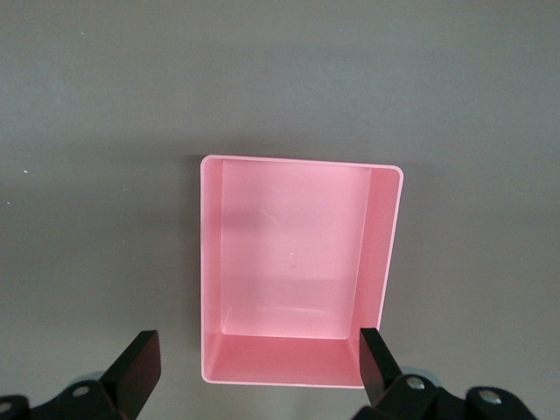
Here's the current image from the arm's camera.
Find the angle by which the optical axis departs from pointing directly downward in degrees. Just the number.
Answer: 15
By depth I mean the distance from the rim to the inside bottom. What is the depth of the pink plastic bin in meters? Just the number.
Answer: 0.093
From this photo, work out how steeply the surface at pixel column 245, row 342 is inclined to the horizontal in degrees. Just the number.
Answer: 84
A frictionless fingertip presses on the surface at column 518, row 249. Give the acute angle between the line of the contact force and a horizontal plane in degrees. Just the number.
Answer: 90
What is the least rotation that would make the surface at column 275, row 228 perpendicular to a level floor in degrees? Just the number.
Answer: 89
